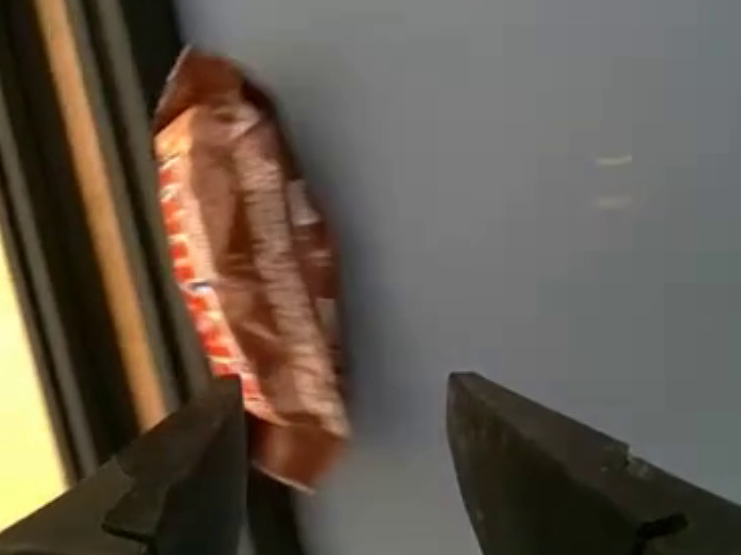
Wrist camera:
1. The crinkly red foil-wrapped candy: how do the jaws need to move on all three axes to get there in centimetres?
left 1.8 cm, then up 1.7 cm, then forward 3.3 cm
